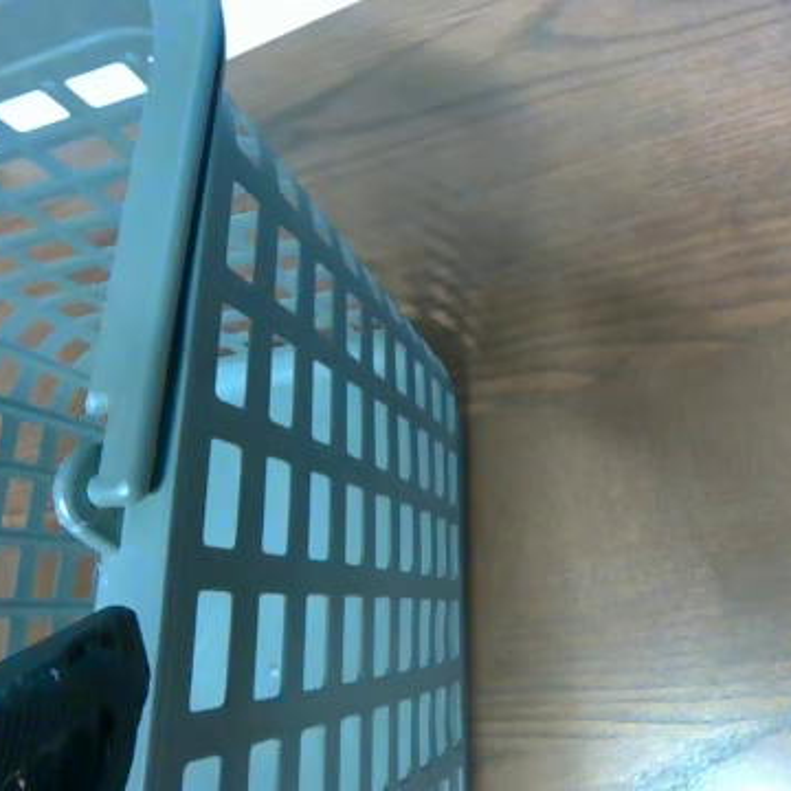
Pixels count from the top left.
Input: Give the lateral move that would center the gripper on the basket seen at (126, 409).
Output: left 0.07 m
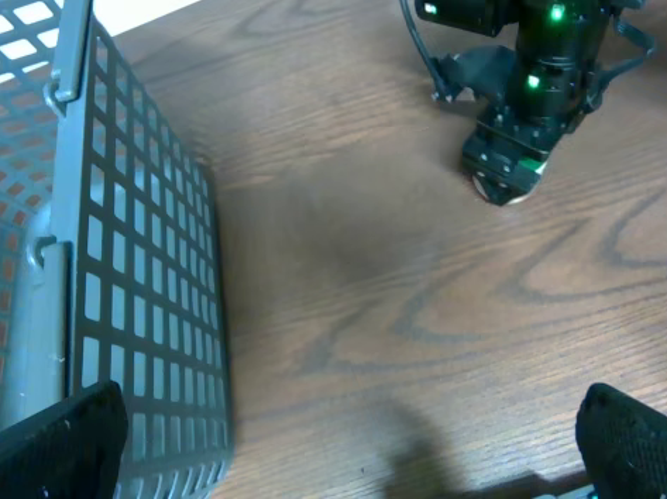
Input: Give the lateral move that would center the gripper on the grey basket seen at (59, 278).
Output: left 0.13 m
